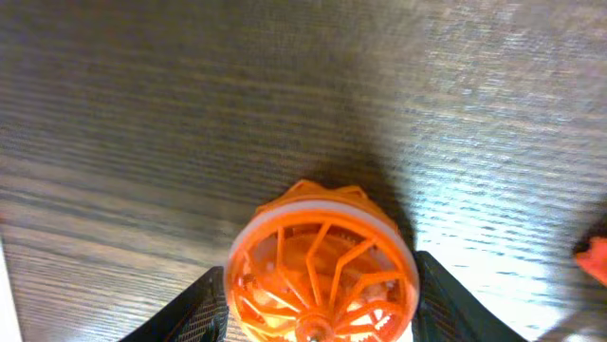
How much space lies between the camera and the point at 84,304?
0.402 ft

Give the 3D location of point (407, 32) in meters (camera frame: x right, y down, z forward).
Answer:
(0.028, -0.036, 0.081)

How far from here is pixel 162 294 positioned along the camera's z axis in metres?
0.12

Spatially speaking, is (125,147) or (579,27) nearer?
(579,27)

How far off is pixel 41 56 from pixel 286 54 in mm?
76

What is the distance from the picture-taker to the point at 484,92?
8.3 centimetres

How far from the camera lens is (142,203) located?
0.345 ft

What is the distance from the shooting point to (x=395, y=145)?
0.09 m

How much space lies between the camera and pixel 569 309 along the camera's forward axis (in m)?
0.10

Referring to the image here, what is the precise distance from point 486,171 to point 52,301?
167 mm

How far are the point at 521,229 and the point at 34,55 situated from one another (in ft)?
0.52

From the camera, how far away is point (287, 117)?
91 mm

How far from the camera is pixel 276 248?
0.08 metres

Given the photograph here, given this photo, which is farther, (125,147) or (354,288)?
(125,147)

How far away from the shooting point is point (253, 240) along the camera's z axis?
0.269 ft

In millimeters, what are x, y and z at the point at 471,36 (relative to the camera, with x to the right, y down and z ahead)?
(45, -35, 80)

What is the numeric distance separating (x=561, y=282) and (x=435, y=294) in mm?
55

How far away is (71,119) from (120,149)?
0.060 ft

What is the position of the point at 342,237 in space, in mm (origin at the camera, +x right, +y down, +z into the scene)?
(11, 18, 81)

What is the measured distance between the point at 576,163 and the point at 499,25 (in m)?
0.04
